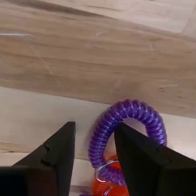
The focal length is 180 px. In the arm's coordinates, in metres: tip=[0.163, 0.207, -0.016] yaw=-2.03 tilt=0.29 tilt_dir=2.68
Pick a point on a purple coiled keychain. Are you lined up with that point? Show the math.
Purple coiled keychain: at (131, 122)
Where the gripper would land: (95, 128)
Offset right in the image ≈ 0.021 m
Offset up in the image ≈ 0.006 m
Image right, in the arm's axes = (cos(yaw), sin(yaw)) = (cos(-2.03), sin(-2.03)) = (-0.443, -0.896)
Image up, in the arm's axes = (-sin(yaw), cos(yaw)) = (0.896, -0.443)
Move = offset right × image right + offset up × image up = 0.021 × (-0.443, -0.896) + 0.006 × (0.896, -0.443) = (-0.004, -0.021) m
Target = tip + move = (0.163, 0.207) + (-0.004, -0.021) = (0.159, 0.186) m
Length of the move = √((-0.004)² + (-0.021)²) = 0.021 m
Lined up (within 0.02 m)? 0.021 ≥ 0.02, so no
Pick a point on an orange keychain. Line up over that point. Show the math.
Orange keychain: at (99, 186)
Where the gripper would land: (95, 128)
Offset right in the image ≈ 0.006 m
Offset up in the image ≈ -0.058 m
Image right, in the arm's axes = (cos(yaw), sin(yaw)) = (cos(-2.03), sin(-2.03)) = (-0.443, -0.896)
Image up, in the arm's axes = (-sin(yaw), cos(yaw)) = (0.896, -0.443)
Move = offset right × image right + offset up × image up = 0.006 × (-0.443, -0.896) + (-0.058) × (0.896, -0.443) = (-0.055, 0.020) m
Target = tip + move = (0.163, 0.207) + (-0.055, 0.020) = (0.108, 0.227) m
Length of the move = √((-0.055)² + 0.020²) = 0.059 m
Lined up already (within 0.02 m)? 0.059 ≥ 0.02, so no
